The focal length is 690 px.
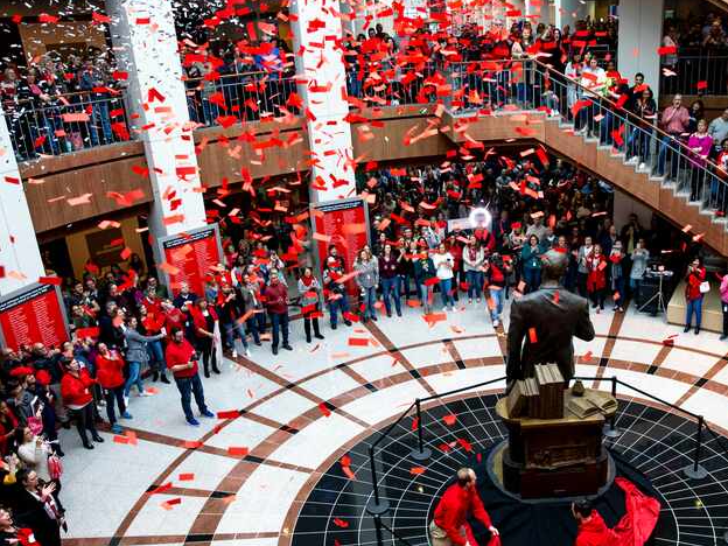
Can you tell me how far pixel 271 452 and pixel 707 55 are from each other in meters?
10.9

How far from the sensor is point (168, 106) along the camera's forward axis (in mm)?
11924

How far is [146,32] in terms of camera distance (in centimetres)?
1133

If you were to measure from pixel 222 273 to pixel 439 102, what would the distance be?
5.43 meters

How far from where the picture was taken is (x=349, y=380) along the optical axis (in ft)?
34.8

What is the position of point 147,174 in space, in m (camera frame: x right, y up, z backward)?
(-3.68, 1.69, -12.05)

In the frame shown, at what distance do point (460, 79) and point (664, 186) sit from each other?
4.50 metres

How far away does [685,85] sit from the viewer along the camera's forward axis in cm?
1342

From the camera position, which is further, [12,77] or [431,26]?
[431,26]

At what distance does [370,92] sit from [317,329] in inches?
194

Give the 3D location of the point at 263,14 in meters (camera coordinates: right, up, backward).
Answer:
(-2.73, 7.03, -18.98)

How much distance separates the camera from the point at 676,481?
743 cm

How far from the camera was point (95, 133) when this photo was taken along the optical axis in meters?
11.7

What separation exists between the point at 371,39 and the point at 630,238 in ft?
22.0

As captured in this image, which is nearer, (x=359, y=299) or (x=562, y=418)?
(x=562, y=418)

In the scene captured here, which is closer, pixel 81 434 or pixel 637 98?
pixel 81 434

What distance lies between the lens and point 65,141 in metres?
11.3

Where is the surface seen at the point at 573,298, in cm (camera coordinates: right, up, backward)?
(212, -25, -687)

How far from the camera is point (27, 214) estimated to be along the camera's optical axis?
1058cm

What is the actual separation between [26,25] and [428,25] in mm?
11779

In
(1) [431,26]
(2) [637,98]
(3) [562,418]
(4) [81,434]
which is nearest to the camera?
(3) [562,418]

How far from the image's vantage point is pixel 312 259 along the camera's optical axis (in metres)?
14.6

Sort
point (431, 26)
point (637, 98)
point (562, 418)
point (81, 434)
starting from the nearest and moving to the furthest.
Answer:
point (562, 418) → point (81, 434) → point (637, 98) → point (431, 26)
